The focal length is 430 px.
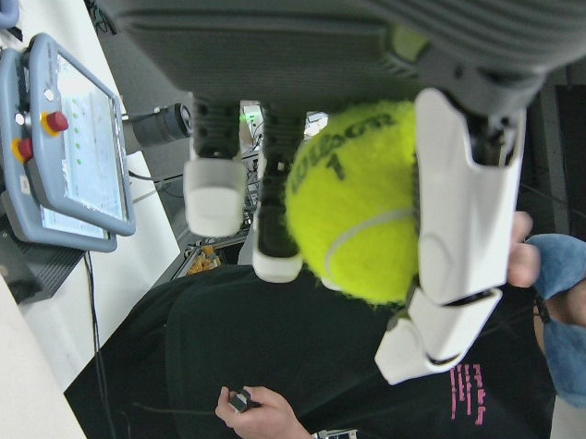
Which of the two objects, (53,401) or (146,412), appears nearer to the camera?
(53,401)

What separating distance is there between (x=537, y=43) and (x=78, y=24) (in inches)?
43.51

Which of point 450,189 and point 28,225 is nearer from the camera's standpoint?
point 450,189

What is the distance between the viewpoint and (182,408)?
0.800 meters

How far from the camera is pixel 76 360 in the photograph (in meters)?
0.725

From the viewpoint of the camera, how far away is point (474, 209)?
85 millimetres

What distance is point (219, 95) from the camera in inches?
4.64

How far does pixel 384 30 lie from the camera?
3.14 inches

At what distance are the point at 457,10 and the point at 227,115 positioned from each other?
0.096 metres

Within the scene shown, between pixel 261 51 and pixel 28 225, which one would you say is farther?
pixel 28 225

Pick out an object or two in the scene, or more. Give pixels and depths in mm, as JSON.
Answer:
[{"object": "ball", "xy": [359, 213], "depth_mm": 121}]

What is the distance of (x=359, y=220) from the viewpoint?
0.121 meters

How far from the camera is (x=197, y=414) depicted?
0.794 metres

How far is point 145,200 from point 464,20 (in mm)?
1126

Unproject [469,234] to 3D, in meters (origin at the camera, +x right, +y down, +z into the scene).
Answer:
(0.036, 0.003, 0.088)

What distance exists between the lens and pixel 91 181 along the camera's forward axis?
680 millimetres

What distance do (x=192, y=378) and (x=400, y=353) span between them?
2.514ft

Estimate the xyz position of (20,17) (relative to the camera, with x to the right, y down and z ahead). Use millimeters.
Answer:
(-482, -359, 754)
